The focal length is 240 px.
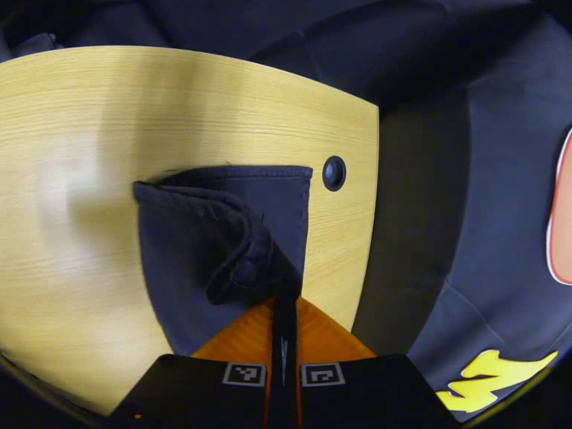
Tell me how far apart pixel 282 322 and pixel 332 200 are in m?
0.277

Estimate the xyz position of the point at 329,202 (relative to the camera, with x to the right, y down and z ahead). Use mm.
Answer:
(68, -21, 361)

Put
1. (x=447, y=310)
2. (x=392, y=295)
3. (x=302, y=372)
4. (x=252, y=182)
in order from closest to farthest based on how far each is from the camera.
(x=302, y=372)
(x=252, y=182)
(x=447, y=310)
(x=392, y=295)

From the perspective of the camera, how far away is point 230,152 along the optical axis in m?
0.236

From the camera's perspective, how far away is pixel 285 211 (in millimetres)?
298

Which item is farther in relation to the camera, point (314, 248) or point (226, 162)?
point (314, 248)

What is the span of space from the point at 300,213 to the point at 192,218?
16.4cm

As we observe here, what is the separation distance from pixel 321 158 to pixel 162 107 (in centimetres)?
22.3

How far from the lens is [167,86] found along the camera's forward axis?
171mm

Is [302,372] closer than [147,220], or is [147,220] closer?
[302,372]

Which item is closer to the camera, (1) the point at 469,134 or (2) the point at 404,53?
(1) the point at 469,134

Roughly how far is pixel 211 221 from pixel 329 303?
361 mm

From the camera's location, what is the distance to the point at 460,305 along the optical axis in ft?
0.974

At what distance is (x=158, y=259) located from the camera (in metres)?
0.194

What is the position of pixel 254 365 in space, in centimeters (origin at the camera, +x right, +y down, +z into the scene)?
(-1.1, 6.2, 7.0)

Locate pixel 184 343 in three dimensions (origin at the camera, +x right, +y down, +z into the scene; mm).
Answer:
(-113, 164, 211)

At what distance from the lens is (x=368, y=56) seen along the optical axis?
377 millimetres

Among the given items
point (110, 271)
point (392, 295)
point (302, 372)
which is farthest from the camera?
point (392, 295)

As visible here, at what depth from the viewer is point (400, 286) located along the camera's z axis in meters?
0.414

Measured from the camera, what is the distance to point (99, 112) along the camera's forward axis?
13.8cm

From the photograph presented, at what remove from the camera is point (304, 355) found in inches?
3.24

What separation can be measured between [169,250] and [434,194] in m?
0.384

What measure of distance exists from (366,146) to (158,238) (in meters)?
0.367
